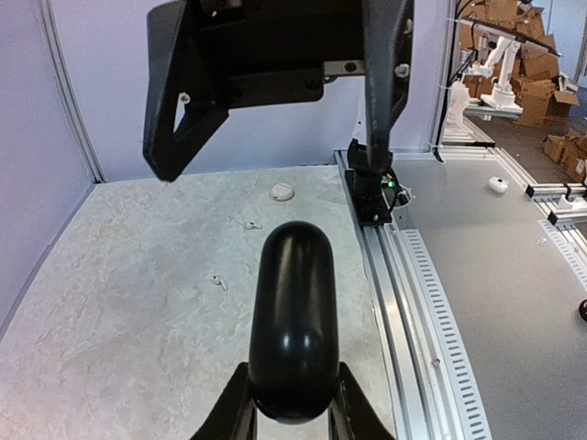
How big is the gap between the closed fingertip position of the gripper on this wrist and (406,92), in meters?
0.13

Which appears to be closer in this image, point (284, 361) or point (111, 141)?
point (284, 361)

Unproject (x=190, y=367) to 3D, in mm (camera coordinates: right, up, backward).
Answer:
(-144, -217, -397)

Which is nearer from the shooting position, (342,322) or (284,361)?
(284,361)

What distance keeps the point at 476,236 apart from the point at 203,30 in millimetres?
621

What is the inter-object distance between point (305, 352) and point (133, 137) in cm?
88.8

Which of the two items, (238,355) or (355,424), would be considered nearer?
(355,424)

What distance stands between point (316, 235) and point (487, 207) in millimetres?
698

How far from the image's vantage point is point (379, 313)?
45.4 centimetres

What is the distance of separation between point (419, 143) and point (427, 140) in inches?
1.03

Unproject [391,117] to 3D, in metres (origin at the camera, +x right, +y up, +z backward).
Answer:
(0.028, 0.027, -0.080)

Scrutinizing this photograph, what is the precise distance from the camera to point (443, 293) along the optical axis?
0.47m

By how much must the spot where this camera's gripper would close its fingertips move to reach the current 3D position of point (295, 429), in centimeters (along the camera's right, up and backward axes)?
(0.6, -21.2, -23.3)

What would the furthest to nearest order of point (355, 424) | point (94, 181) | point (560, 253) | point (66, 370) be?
point (94, 181) → point (560, 253) → point (66, 370) → point (355, 424)

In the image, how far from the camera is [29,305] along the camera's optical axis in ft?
1.54

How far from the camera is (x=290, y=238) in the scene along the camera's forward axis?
0.09 m

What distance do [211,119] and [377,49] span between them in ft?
0.27

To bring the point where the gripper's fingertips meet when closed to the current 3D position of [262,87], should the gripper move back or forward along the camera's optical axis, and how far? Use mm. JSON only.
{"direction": "forward", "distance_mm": 55}

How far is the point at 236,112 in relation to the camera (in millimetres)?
769

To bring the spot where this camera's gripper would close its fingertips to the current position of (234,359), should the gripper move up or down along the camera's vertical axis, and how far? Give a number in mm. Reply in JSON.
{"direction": "down", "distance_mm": 151}

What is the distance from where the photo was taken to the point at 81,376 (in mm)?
370

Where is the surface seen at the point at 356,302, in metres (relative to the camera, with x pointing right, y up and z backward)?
(0.103, -0.136, -0.474)

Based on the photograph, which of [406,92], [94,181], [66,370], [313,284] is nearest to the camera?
[313,284]

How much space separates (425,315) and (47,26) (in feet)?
3.56

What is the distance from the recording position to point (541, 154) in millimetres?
2432

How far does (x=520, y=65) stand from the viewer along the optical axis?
285.6 cm

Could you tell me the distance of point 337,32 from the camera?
124mm
